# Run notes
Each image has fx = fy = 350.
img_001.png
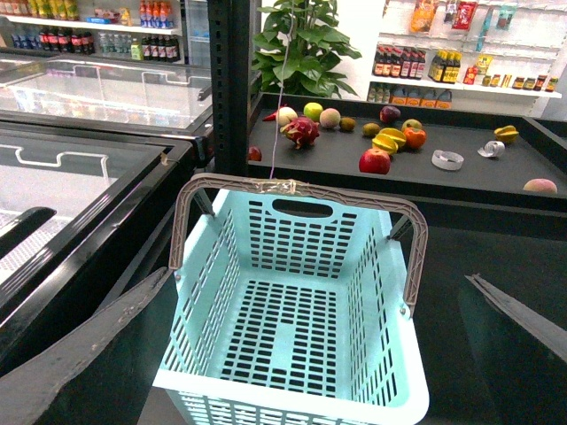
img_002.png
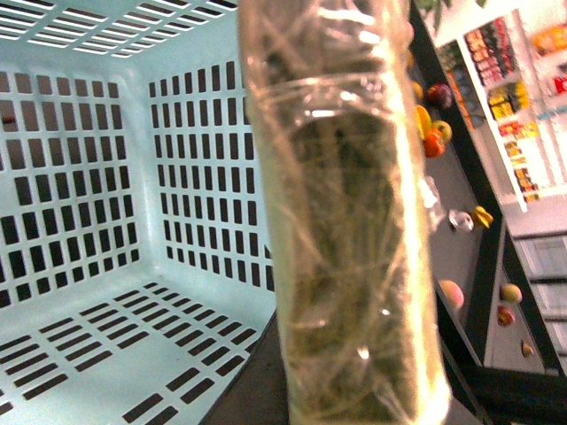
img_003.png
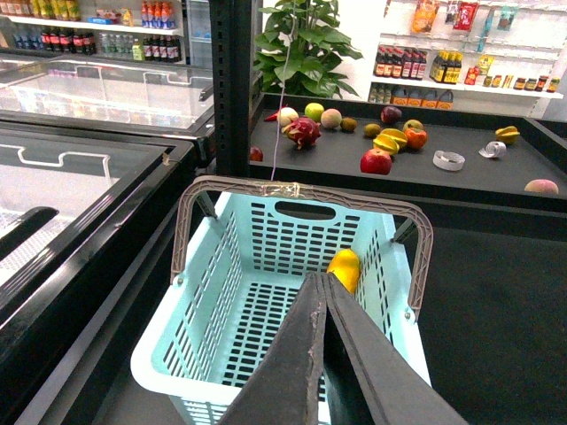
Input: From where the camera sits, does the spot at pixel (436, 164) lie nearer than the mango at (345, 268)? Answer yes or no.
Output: no
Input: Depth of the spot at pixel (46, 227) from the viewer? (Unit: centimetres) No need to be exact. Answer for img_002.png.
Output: 28
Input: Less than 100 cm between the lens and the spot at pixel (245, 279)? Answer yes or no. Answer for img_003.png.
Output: yes
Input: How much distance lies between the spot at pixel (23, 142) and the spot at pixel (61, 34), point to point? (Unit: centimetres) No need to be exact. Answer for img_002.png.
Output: 8
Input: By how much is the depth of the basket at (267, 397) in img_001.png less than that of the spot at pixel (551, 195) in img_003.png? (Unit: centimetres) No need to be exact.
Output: 67
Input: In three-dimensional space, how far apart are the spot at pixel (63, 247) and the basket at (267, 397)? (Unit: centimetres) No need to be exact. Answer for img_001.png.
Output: 40
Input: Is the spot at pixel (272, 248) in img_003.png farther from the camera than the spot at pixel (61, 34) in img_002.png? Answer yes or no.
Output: yes
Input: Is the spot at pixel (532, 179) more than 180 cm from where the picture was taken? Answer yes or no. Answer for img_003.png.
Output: no
